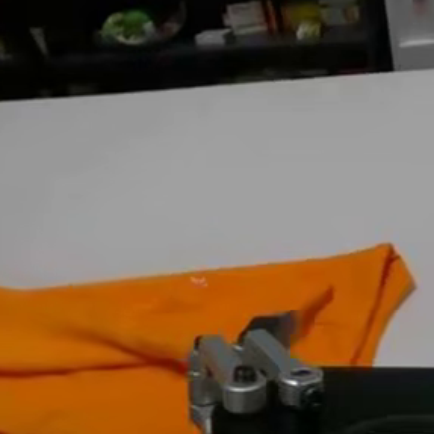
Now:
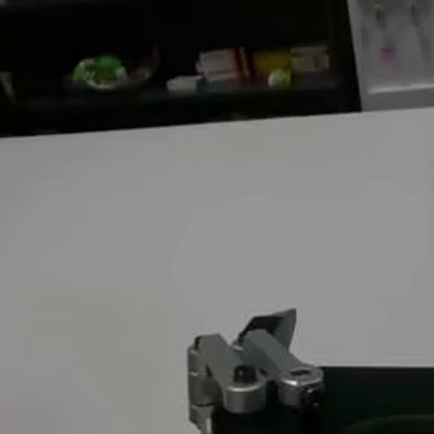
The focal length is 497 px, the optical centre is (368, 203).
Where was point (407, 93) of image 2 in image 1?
out of view
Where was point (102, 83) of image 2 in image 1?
[131, 39]
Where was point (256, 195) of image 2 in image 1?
[287, 162]
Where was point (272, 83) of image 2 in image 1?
[301, 37]
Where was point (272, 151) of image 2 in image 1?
[303, 115]
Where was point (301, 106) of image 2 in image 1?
[331, 60]
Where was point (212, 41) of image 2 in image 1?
out of view
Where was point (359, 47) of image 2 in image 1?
out of view
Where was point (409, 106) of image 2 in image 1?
out of view
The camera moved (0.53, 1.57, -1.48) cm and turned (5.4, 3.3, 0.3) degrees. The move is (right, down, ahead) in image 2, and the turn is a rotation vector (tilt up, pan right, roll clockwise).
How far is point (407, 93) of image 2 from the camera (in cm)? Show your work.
Match in image 1: out of view, so can't triangulate
Depth ≈ 168.3 cm
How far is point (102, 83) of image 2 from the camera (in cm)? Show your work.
Match in image 1: (131, 39)
Lens distortion: small
Without the rotation = (131, 39) rotated by (-5.4, -3.3, -0.3) degrees = (101, 87)
Shift in y = 87 - 83 = 4 px, too small to triangulate
Depth ≈ 192.5 cm
